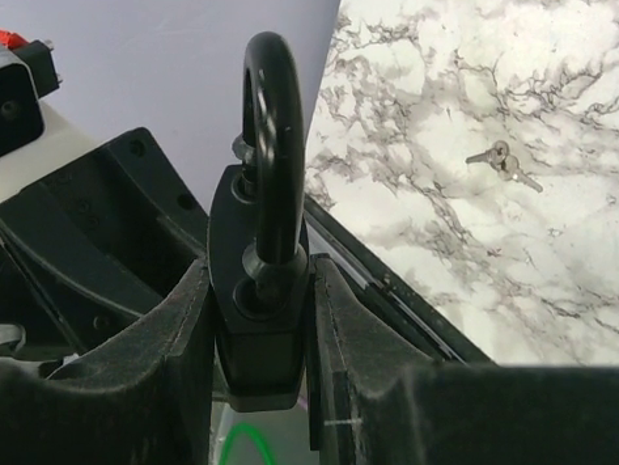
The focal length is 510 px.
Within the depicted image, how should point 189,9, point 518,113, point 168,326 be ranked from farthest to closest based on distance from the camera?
point 189,9 → point 518,113 → point 168,326

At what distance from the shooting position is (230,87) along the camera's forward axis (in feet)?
2.26

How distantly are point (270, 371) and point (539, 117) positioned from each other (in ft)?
1.08

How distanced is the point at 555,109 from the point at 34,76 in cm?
33.4

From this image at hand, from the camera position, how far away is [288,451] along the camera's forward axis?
711 millimetres

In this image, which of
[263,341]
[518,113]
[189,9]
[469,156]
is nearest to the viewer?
[263,341]

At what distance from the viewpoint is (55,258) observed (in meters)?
0.18

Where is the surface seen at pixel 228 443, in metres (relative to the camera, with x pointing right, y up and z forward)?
(-0.140, -0.361, 0.895)

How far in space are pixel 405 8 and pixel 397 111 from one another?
0.11 m

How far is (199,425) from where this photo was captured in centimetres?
9.6

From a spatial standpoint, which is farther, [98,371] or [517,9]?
[517,9]

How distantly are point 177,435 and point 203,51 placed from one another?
0.65m

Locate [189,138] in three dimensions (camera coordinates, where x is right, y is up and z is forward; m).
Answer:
(-0.166, 0.130, 0.696)

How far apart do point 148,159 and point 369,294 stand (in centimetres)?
38.6

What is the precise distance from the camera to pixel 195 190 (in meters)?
0.73

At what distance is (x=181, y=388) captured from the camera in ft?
0.26

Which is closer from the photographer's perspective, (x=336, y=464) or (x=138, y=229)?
(x=336, y=464)

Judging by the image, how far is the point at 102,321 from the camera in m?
0.20

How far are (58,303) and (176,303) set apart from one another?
0.372ft

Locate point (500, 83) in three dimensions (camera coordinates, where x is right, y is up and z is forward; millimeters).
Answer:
(154, 121, 412)

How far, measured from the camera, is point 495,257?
412mm

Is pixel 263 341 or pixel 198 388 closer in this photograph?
pixel 198 388

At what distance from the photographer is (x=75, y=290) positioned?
0.608ft
